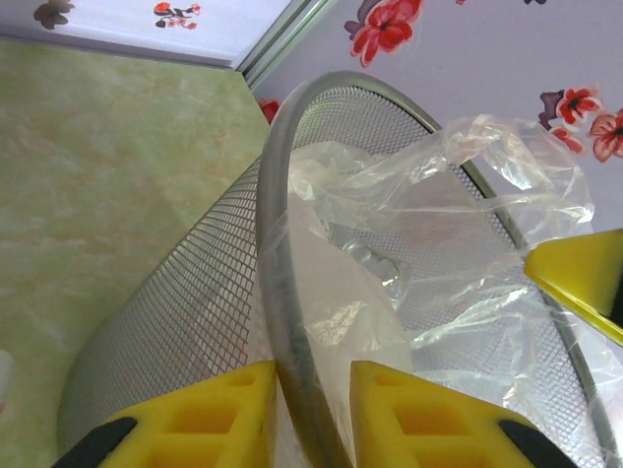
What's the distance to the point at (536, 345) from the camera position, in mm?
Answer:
around 271 mm
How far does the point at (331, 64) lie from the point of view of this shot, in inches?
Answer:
around 23.7 in
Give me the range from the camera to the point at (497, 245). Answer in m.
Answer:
around 0.280 m
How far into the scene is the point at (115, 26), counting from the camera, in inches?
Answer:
around 17.7 in
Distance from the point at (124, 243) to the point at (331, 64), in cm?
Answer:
around 41.7 cm
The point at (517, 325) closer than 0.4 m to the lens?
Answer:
yep
